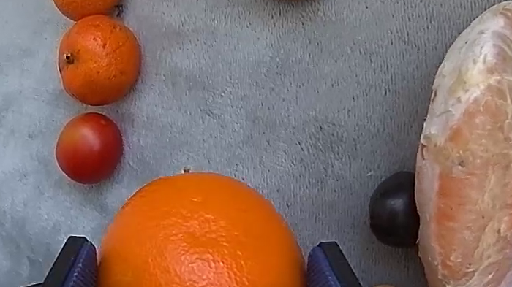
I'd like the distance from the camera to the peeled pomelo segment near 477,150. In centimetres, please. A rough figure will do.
9 cm or so.
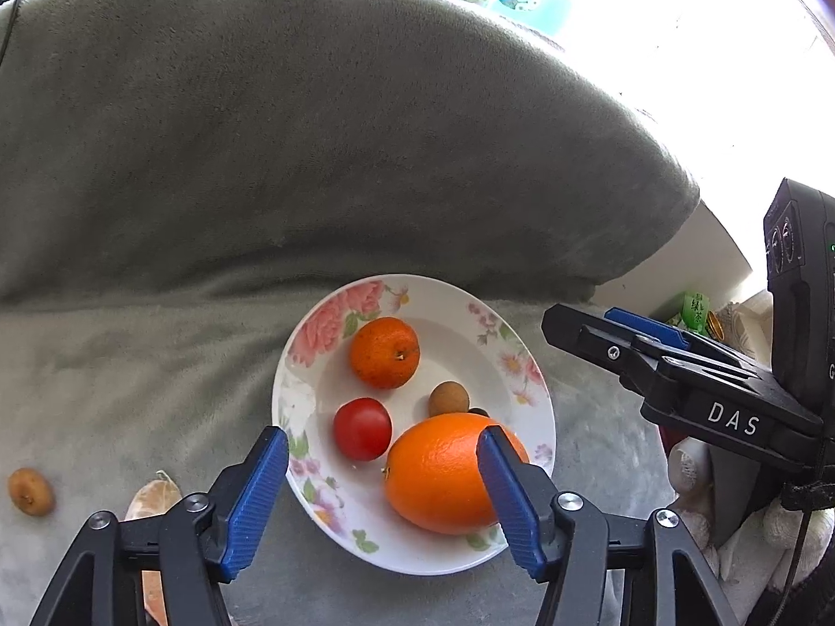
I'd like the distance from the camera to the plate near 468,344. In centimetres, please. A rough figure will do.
24 cm or so.
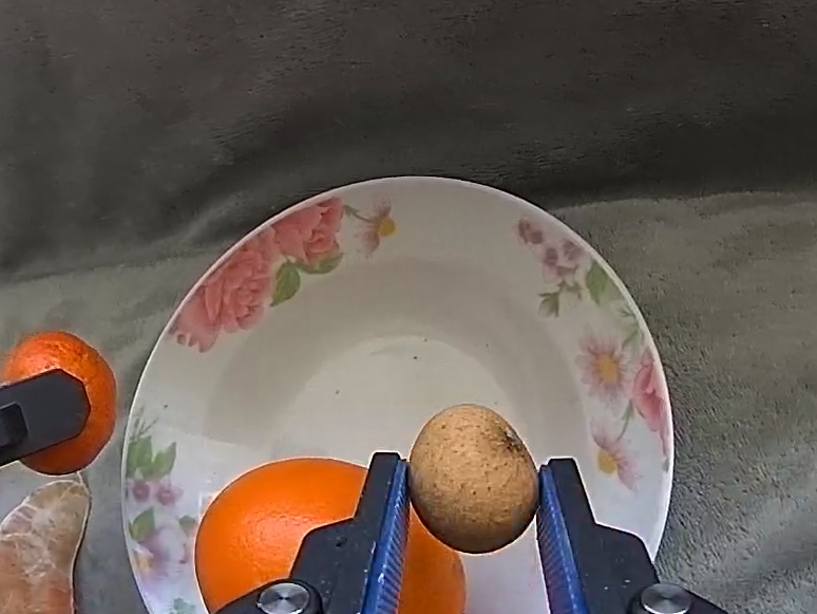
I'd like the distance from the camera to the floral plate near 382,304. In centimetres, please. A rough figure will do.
22 cm or so.
